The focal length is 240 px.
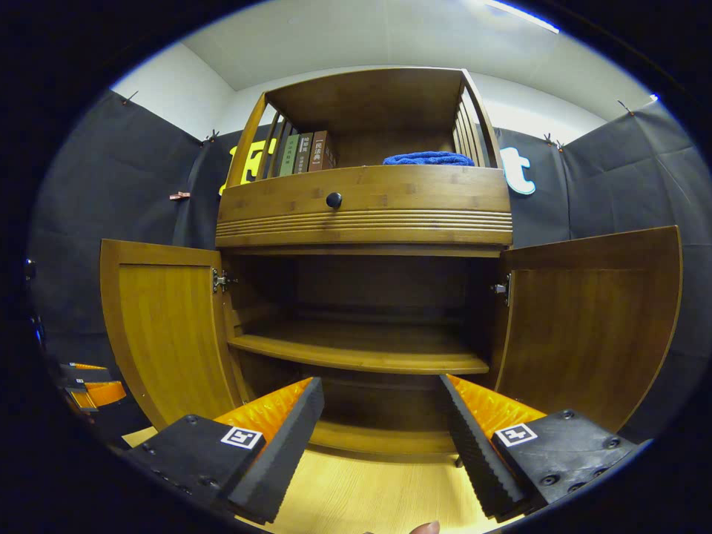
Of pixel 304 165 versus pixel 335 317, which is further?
pixel 335 317

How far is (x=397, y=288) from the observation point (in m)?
0.781

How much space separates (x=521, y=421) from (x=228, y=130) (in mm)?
1544

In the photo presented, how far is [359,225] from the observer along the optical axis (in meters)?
0.366

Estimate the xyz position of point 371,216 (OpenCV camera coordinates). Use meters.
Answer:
(0.023, -0.089, 0.363)

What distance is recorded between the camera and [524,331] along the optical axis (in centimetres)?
25.2

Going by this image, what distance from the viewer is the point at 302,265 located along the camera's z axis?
2.757ft

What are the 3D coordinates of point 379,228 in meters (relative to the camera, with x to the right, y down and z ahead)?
(0.035, -0.067, 0.360)

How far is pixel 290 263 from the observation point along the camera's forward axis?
798 mm

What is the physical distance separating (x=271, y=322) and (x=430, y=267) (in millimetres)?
543

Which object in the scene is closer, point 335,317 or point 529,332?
point 529,332

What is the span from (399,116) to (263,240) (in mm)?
691

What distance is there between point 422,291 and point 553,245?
0.581m

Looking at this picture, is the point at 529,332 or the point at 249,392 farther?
the point at 249,392

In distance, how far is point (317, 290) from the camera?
32.61 inches

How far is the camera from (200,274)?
0.387 meters

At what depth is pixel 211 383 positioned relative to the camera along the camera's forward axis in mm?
367

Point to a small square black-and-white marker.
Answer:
(242, 437)
